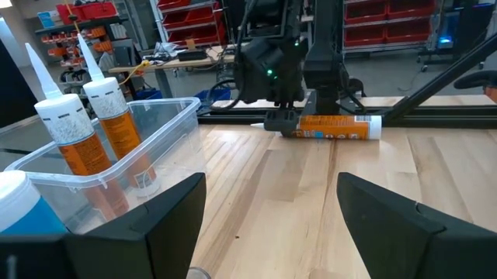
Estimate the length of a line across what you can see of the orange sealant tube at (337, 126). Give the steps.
Actual size ≈ 4.7 cm
Endpoints: (337, 115), (337, 138)
Apparent size = 138 - 115 = 23 px
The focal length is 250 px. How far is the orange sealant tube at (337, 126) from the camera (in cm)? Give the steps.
Depth = focal length * actual size / apparent size = 250 * 4.7 / 23 = 51.1 cm
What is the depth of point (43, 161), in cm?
35.5
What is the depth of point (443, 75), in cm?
48.3
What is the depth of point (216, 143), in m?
0.613
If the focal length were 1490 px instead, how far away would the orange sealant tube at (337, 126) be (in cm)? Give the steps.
Depth = focal length * actual size / apparent size = 1490 * 4.7 / 23 = 304.5 cm
